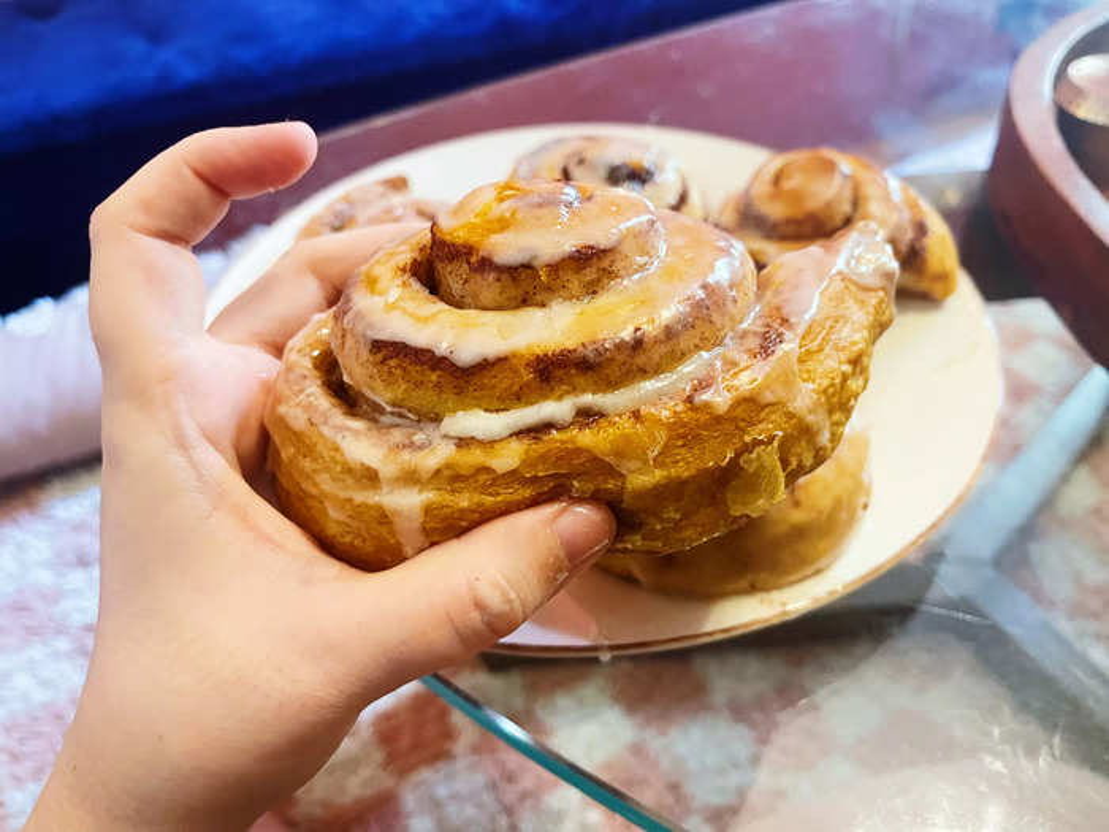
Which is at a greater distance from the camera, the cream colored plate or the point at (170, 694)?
the cream colored plate
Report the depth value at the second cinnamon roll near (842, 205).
20.3in
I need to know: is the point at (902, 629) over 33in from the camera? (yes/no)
no
